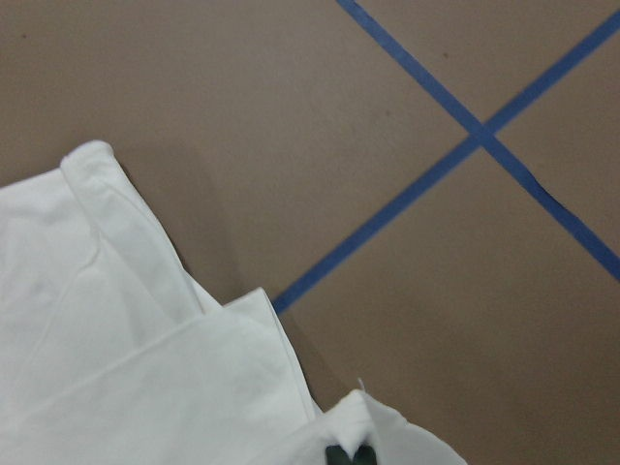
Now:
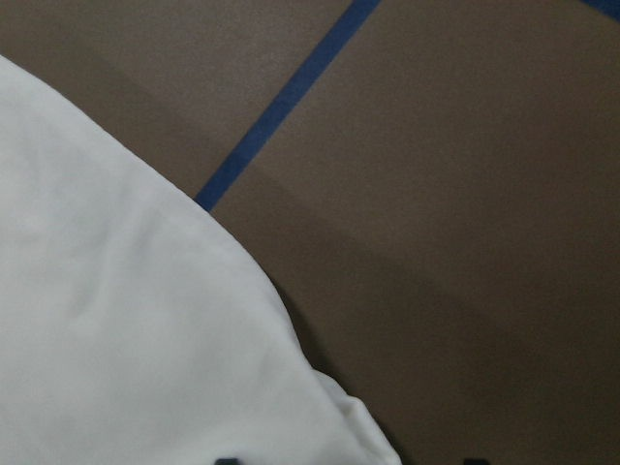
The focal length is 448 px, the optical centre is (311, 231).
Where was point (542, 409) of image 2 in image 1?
out of view
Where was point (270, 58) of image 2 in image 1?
[349, 208]
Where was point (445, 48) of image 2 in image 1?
[468, 233]
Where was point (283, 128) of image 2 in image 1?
[349, 259]
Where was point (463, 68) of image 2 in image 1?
[477, 249]
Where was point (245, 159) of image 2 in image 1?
[319, 274]
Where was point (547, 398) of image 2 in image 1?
out of view
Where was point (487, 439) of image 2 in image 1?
out of view
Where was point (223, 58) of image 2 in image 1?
[316, 200]
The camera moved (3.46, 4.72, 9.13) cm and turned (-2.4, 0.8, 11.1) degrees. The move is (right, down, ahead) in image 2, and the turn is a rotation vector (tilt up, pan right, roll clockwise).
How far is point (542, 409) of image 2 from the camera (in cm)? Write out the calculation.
Match in image 1: out of view, so can't triangulate
Depth ≈ 16.1 cm
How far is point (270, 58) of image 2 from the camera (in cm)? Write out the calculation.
Match in image 1: (349, 208)
Lens distortion: small
Without the rotation = (349, 208) rotated by (2.4, -0.8, -11.1) degrees = (336, 183)
Disparity in y = 183 − 58 = 125 px
Pixels from centre = 183 − 231 = -48 px
Depth = (focal length × move down − pixels from centre × move ahead) ÷ disparity = (448 × 4.72 − (-48) × 9.13) ÷ 125 = (2114.56 − (-438.24)) ÷ 125 = 2552.8 ÷ 125 = 20.4 cm
